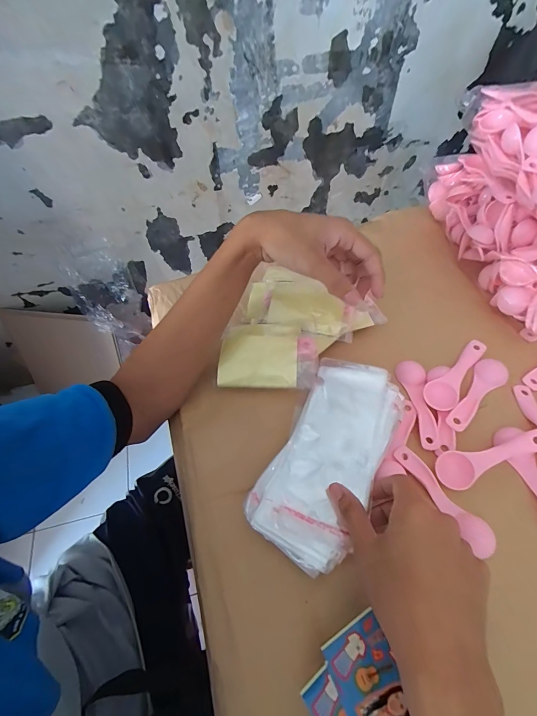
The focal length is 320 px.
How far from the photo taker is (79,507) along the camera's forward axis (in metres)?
1.046

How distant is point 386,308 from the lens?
1.442ft

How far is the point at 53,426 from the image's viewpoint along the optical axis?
0.886 ft

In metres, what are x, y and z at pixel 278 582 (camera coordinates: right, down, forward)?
(0.009, 0.196, 0.278)

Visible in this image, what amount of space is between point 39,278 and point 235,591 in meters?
1.049

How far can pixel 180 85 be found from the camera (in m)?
0.691

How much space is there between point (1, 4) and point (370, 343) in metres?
0.866

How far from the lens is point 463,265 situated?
1.563 feet

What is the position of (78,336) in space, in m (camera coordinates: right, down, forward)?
(-0.632, -0.071, 1.061)

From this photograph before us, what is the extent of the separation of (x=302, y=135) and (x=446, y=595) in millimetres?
963

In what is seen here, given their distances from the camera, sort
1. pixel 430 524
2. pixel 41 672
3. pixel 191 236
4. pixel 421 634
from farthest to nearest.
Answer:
1. pixel 191 236
2. pixel 41 672
3. pixel 430 524
4. pixel 421 634

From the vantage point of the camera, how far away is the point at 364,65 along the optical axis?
0.734 metres

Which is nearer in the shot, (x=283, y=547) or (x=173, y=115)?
(x=283, y=547)

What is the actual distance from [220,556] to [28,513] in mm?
170

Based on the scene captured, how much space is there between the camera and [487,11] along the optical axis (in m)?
0.706

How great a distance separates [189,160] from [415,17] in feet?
1.907

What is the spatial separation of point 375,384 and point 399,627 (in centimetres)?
20.9

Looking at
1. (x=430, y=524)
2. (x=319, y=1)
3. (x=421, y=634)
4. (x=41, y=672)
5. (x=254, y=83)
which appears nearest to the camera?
(x=421, y=634)

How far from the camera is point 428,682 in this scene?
17.0 centimetres

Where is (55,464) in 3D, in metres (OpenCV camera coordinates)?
(-0.182, 0.091, 0.273)

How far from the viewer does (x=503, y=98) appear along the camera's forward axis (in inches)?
16.08

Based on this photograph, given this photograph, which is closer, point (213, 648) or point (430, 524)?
point (430, 524)

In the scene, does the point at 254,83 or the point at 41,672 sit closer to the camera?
the point at 41,672
